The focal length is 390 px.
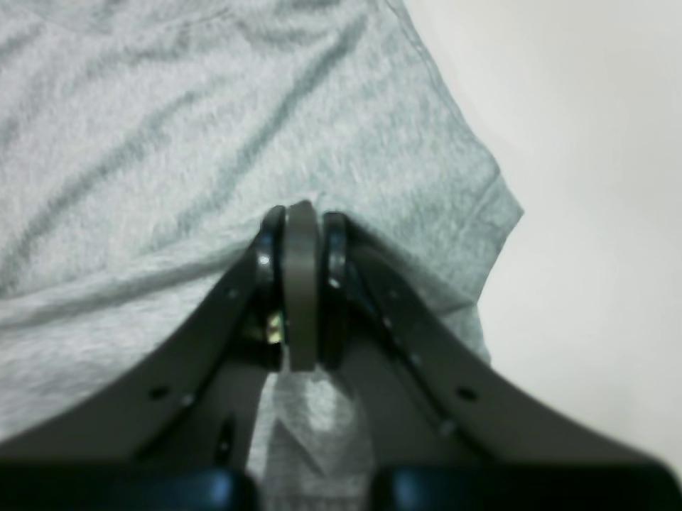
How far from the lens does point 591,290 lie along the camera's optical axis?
0.167 metres

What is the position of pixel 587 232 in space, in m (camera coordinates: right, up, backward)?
(0.109, 0.010, -0.173)

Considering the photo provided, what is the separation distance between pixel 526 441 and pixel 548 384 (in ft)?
0.423

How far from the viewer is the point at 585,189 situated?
7.00 inches

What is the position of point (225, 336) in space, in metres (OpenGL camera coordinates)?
(-0.022, -0.015, -0.073)

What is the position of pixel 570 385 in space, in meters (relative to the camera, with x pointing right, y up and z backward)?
(0.094, -0.053, -0.160)

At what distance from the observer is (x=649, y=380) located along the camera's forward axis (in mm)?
156

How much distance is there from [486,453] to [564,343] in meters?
0.138

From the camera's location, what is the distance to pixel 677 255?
166 millimetres

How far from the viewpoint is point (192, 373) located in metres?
0.063

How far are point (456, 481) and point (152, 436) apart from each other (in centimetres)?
3.8

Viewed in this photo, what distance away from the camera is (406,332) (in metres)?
0.073

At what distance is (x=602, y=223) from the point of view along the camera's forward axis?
173mm

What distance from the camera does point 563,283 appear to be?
0.557 ft

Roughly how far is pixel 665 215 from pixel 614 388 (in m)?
0.079

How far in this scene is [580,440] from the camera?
51mm

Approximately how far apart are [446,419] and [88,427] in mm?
49
